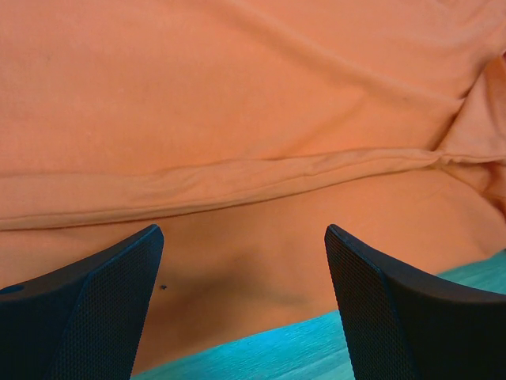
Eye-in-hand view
Question: How far to go forward till I'm level with the orange cloth located at (306, 115)?
Answer: Approx. 4.0 inches

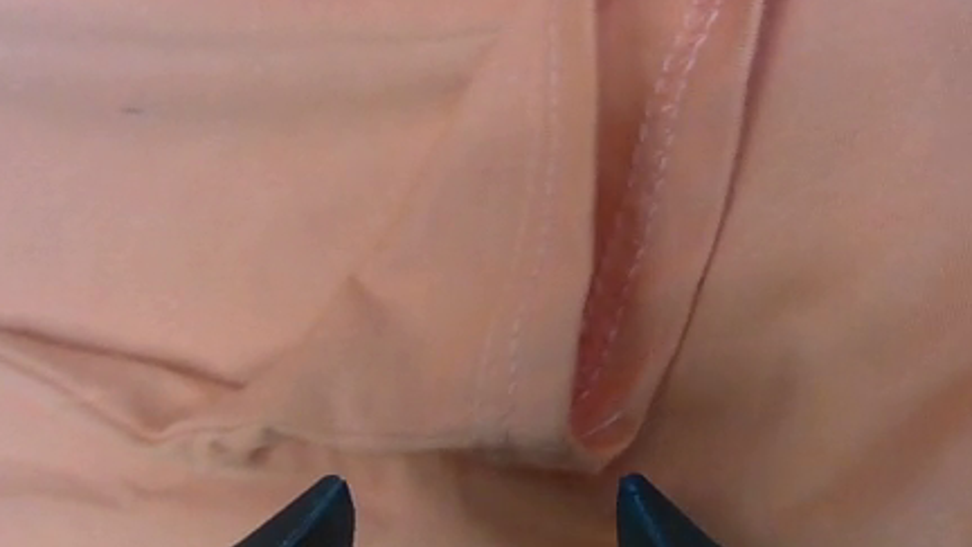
Question: How far to go forward till I'm level with the cloth located at (480, 178)?
Answer: Approx. 1.9 inches

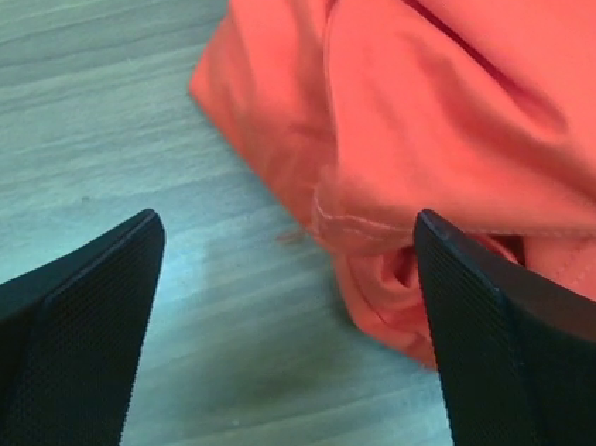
Question: How far to go forward till I'm level with the orange cloth located at (489, 27)?
Answer: Approx. 1.8 inches

